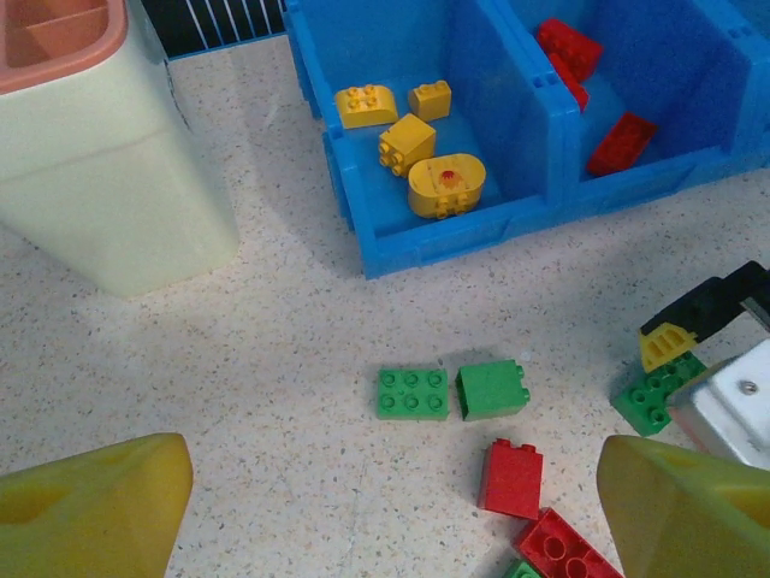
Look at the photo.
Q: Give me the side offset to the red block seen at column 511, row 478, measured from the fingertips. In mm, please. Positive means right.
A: 74
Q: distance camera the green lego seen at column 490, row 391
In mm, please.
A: 309
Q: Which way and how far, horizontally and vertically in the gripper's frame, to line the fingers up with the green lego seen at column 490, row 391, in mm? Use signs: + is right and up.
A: [65, -128]
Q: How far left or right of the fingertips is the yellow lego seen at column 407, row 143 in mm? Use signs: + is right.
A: 11
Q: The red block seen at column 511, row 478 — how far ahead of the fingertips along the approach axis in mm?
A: 136
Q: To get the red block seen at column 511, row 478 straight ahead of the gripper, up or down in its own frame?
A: down
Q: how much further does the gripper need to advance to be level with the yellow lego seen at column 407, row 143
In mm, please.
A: 343
